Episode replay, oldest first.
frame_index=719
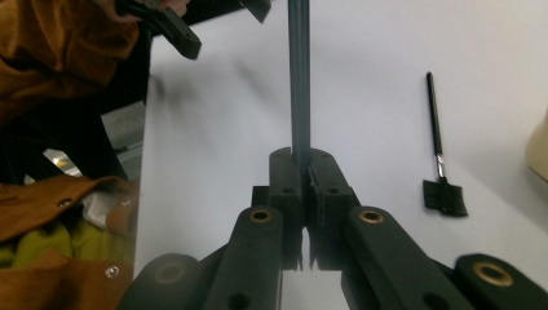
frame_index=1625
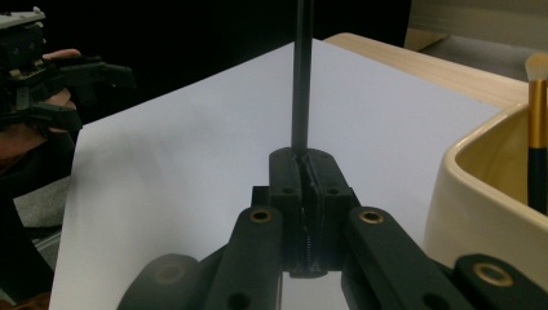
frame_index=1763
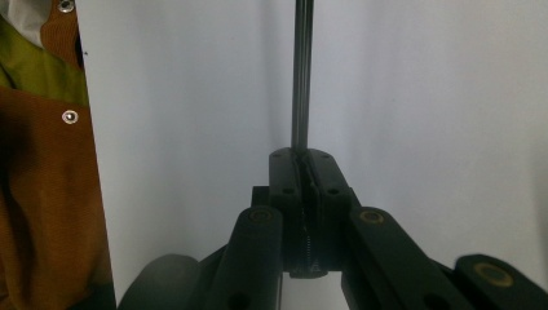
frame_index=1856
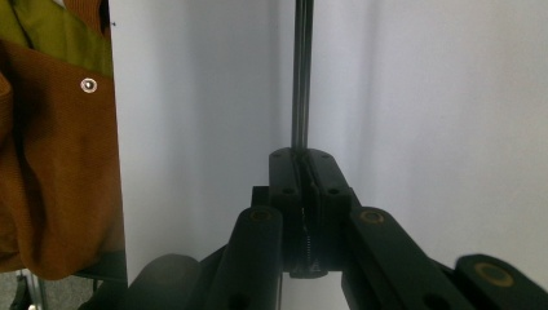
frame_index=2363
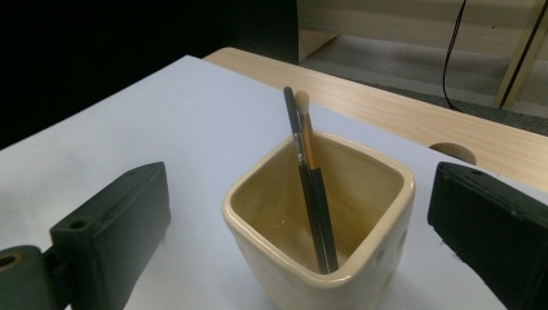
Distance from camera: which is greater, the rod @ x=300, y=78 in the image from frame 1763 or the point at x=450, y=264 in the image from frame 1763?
point at x=450, y=264 in the image from frame 1763
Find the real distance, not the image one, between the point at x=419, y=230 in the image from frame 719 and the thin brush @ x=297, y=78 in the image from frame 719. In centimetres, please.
14.4
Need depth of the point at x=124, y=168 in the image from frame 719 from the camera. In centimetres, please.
134.8
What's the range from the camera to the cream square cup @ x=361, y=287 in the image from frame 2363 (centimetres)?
12.5
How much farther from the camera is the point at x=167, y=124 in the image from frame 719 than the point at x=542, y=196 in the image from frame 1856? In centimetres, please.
18.2
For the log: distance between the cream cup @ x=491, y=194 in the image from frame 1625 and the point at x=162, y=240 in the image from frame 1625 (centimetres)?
26.7
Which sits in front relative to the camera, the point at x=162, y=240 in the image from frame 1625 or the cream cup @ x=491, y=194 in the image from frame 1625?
cream cup @ x=491, y=194 in the image from frame 1625
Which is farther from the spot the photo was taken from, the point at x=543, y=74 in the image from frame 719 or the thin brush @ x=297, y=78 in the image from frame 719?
point at x=543, y=74 in the image from frame 719
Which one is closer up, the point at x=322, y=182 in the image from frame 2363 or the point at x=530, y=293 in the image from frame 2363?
point at x=530, y=293 in the image from frame 2363
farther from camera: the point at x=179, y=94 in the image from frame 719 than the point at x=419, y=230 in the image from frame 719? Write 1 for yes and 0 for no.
1
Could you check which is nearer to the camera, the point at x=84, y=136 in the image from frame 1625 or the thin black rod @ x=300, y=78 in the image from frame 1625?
thin black rod @ x=300, y=78 in the image from frame 1625
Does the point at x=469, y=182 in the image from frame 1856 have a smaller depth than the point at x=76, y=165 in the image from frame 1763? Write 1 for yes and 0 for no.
1
